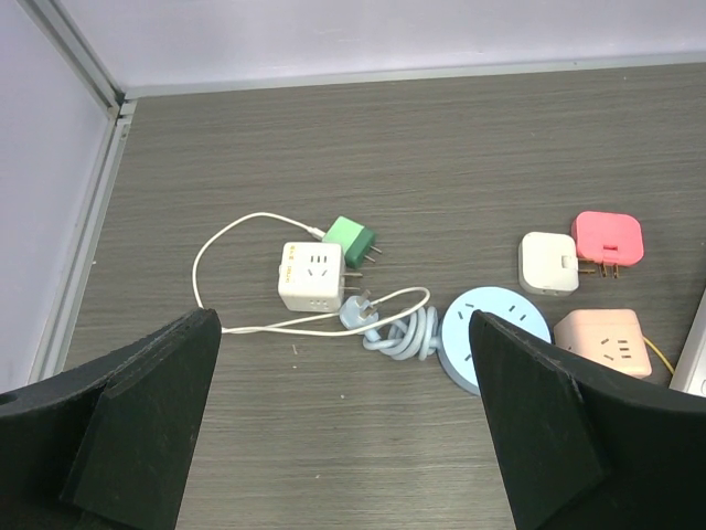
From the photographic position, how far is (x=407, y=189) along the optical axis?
508 millimetres

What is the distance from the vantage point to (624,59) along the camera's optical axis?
0.579 metres

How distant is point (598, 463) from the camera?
73 millimetres

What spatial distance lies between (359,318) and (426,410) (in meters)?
0.105

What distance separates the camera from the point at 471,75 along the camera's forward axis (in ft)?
1.905

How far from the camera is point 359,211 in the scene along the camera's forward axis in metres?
0.500

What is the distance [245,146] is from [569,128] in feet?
1.334

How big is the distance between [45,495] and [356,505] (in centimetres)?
35.4

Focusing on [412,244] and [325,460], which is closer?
[325,460]

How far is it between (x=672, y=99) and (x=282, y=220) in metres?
0.509

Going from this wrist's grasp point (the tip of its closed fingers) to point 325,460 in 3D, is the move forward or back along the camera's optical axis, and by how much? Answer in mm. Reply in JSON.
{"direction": "forward", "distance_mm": 240}

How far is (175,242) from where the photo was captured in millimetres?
499

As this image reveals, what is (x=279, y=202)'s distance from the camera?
51.2 centimetres

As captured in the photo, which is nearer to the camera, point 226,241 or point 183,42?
point 226,241

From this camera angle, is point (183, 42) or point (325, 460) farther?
point (183, 42)

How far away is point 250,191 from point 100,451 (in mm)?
467

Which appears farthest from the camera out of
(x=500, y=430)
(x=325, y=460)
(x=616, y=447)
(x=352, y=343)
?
(x=352, y=343)

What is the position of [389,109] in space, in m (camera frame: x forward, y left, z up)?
(0.564, -0.047, 0.205)

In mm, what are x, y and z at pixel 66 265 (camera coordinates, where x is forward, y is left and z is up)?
(532, 356, 2)

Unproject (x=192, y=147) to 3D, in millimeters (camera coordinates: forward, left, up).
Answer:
(560, 210, 156)

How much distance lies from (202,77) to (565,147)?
50.4 centimetres

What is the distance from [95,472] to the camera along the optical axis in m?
0.077

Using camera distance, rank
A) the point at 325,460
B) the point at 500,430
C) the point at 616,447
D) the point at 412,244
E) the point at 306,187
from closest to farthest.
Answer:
1. the point at 616,447
2. the point at 500,430
3. the point at 325,460
4. the point at 412,244
5. the point at 306,187

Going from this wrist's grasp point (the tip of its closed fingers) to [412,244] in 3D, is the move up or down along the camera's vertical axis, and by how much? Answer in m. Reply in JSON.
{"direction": "up", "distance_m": 0.043}

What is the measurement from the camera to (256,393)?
1.375 ft

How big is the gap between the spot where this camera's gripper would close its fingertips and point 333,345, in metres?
0.292

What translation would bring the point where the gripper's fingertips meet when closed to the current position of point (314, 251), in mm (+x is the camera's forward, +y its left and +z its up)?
(267, 34, 34)
